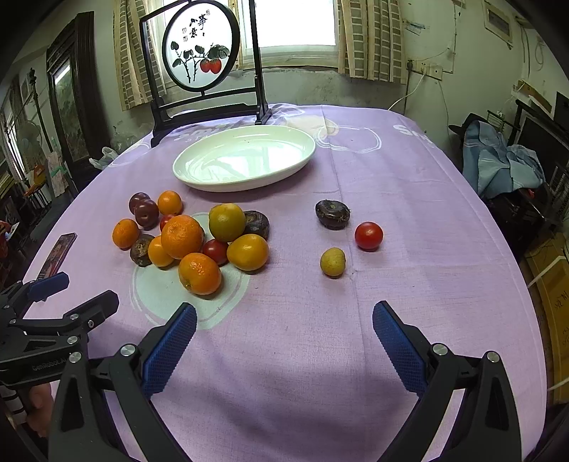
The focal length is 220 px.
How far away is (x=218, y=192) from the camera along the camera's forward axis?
0.29 m

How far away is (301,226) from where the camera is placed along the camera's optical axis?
0.859 ft

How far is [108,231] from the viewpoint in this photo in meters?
0.28

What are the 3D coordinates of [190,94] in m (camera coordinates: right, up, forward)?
(-0.565, 0.872, 0.985)

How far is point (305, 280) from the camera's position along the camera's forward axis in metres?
0.21

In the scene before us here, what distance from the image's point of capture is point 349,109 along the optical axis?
55.4 centimetres

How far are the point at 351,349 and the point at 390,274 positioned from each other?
0.09m

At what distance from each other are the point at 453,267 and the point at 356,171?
21.3cm

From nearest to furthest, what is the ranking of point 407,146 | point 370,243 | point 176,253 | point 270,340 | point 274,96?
point 270,340 < point 176,253 < point 370,243 < point 407,146 < point 274,96

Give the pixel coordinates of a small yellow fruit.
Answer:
[333, 261]

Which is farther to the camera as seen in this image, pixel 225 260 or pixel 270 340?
pixel 225 260

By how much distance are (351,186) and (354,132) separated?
22.0 cm

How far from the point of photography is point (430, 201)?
272 millimetres

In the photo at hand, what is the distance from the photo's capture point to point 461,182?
0.31 meters

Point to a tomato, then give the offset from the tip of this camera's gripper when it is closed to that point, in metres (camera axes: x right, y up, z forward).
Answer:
(368, 235), offset (0.084, 0.043, 0.086)

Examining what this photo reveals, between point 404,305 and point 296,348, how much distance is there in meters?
0.11

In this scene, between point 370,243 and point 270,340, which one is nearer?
point 270,340

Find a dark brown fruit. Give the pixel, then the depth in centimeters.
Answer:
[333,214], 24.5 centimeters

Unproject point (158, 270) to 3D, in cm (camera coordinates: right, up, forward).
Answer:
(-15.0, -3.4, 22.5)

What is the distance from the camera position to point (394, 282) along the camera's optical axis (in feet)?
0.64
